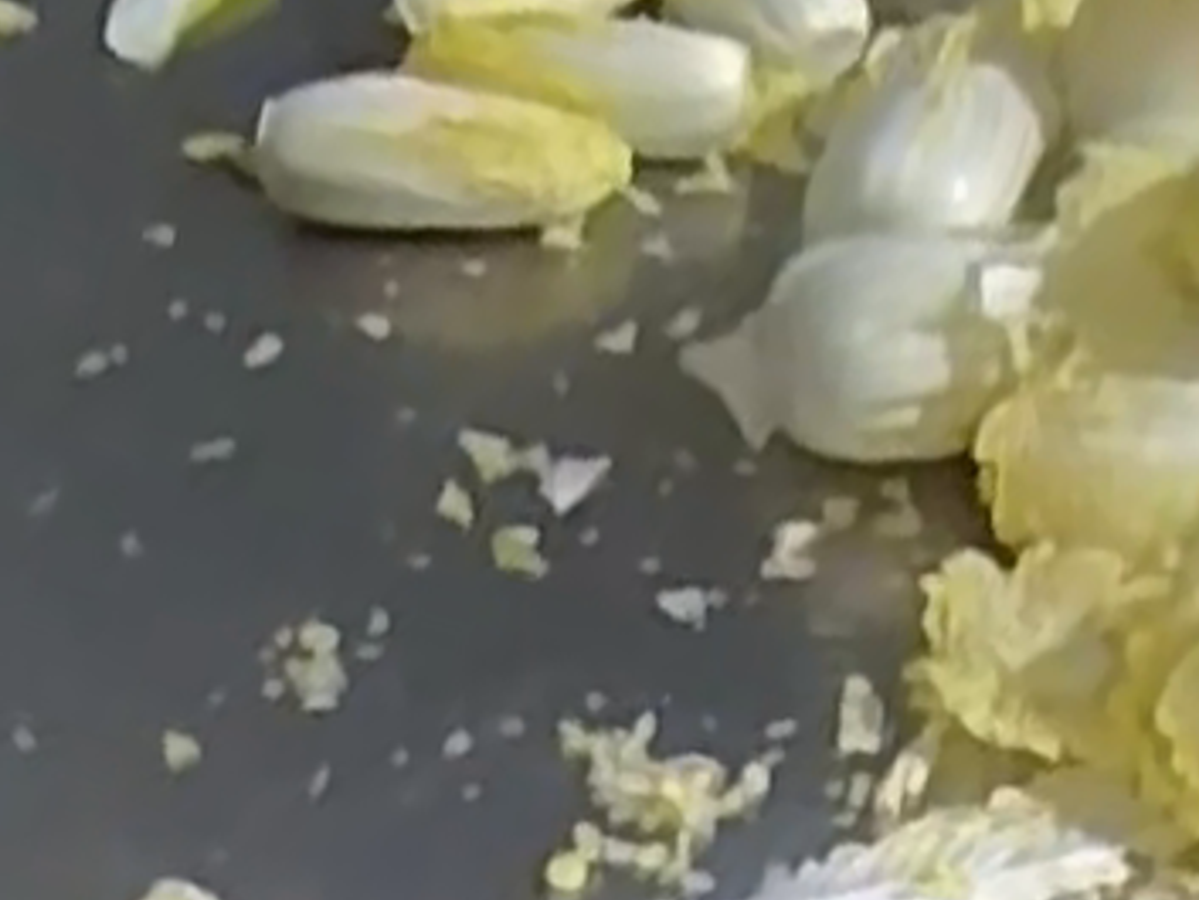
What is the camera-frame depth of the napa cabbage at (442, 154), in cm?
87.3
